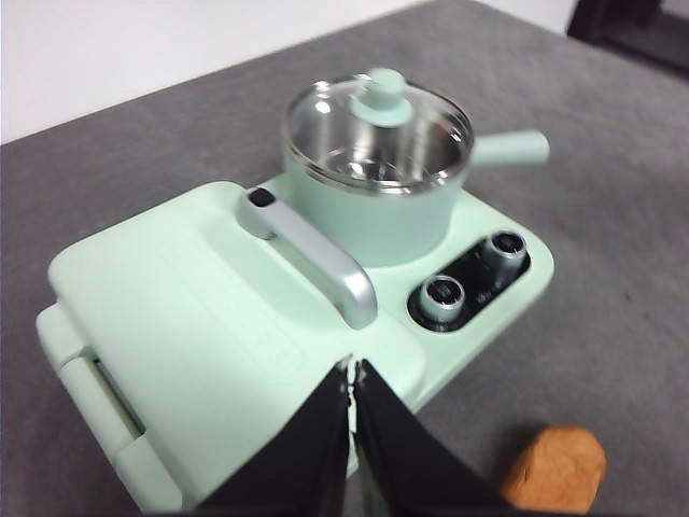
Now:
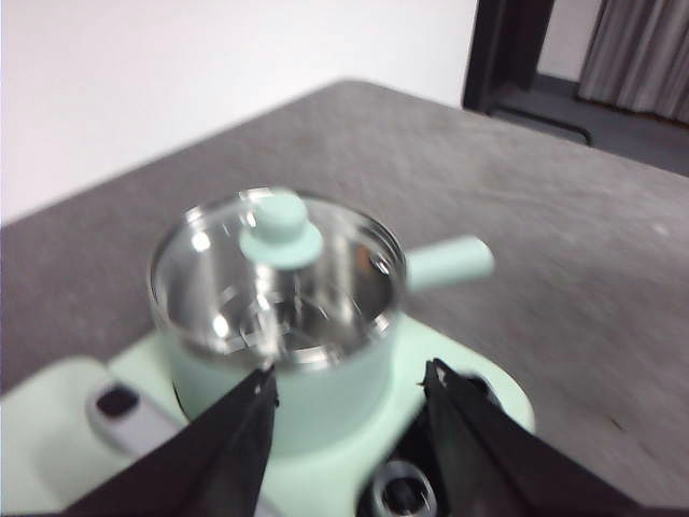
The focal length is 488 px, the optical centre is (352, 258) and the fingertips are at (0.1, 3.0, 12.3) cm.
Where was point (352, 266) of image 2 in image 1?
[428, 143]
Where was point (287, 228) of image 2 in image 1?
[389, 94]
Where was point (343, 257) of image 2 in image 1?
[422, 137]
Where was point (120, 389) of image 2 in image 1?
[263, 191]
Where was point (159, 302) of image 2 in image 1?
[292, 139]
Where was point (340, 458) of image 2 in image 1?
[401, 269]
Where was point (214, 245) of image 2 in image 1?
[331, 110]
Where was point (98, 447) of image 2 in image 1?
[243, 231]
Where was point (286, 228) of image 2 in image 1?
[389, 95]
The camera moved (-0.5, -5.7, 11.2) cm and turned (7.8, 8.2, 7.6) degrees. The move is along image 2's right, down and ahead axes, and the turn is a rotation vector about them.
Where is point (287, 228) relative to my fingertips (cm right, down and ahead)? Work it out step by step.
Match in image 1: (389, 94)
Lens distortion: small
With the camera's turn undone = (389, 94) rotated by (-7.8, -8.2, -7.6) degrees = (302, 166)
Shift in y = 166 - 228 = -62 px
Pixels from centre = 166 - 258 = -92 px
Depth = (focal length * move down - pixels from centre * move ahead) / shift = (488 * (-5.7) - (-92) * 11.2) / (-62) = (-2781.6 - (-1030.4)) / (-62) = -1751.2 / (-62) = 28.2 cm
Right of the camera = (x - centre x) * depth / focal length = (287 - 352) * 28.2 / 488 = -3.8 cm
Down from the camera = (y - centre y) * depth / focal length = (228 - 258) * 28.2 / 488 = -1.7 cm
Offset = (right, down, depth) - fingertips = (-3.8, -1.7, 28.2) - (0.1, 3.0, 12.3) = (-3.9, -4.7, 15.9) cm
Between the fingers? no
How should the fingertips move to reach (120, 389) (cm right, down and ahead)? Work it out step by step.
Match in image 1: (263, 191)
Lens distortion: small
With the camera's turn undone = (263, 191) rotated by (-7.8, -8.2, -7.6) degrees = (185, 274)
Shift in y = 274 - 389 = -115 px
Pixels from centre = 274 - 258 = 16 px
Depth = (focal length * move down - pixels from centre * move ahead) / shift = (488 * (-5.7) - 16 * 11.2) / (-115) = (-2781.6 - 179.2) / (-115) = -2960.8 / (-115) = 25.7 cm
Right of the camera = (x - centre x) * depth / focal length = (120 - 352) * 25.7 / 488 = -12.2 cm
Down from the camera = (y - centre y) * depth / focal length = (389 - 258) * 25.7 / 488 = 6.9 cm
Offset = (right, down, depth) - fingertips = (-12.2, 6.9, 25.7) - (0.1, 3.0, 12.3) = (-12.3, 3.9, 13.4) cm
Between the fingers? no
